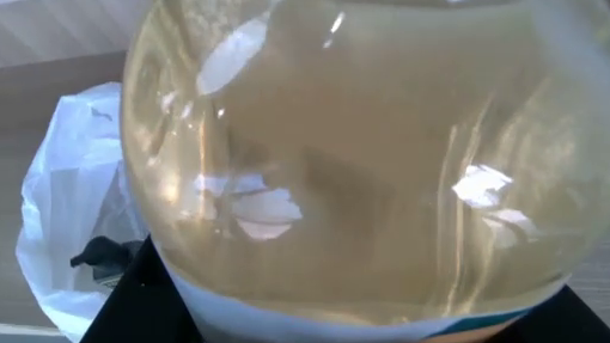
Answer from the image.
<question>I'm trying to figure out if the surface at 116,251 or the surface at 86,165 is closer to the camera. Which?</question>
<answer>The surface at 116,251</answer>
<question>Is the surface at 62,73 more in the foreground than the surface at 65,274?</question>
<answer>No</answer>
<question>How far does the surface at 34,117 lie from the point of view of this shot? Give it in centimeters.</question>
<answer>69.8 centimetres</answer>
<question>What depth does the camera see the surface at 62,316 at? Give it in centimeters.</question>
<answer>41.3 centimetres</answer>
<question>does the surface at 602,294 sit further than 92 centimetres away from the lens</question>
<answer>No</answer>
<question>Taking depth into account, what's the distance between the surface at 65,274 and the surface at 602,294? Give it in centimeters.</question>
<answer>61.8 centimetres</answer>
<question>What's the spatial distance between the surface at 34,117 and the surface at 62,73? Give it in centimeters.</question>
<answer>10.6 centimetres</answer>
